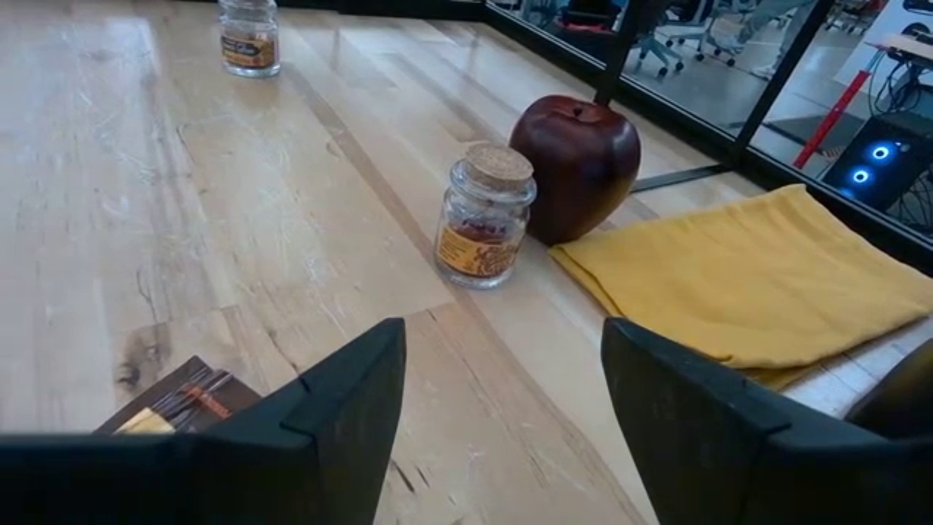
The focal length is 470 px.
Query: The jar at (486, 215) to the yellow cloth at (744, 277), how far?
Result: The distance is about 16.8 cm.
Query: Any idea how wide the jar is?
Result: Probably around 3.9 cm.
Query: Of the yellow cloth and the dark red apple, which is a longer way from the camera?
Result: It would be the yellow cloth.
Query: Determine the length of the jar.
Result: My estimate is 6.6 cm.
